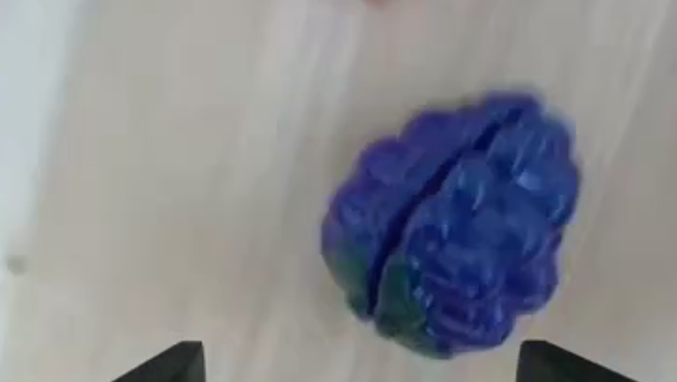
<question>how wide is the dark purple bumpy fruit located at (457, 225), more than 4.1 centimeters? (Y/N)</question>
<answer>Y</answer>
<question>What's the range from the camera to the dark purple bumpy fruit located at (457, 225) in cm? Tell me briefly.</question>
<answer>Roughly 11.5 centimeters.</answer>
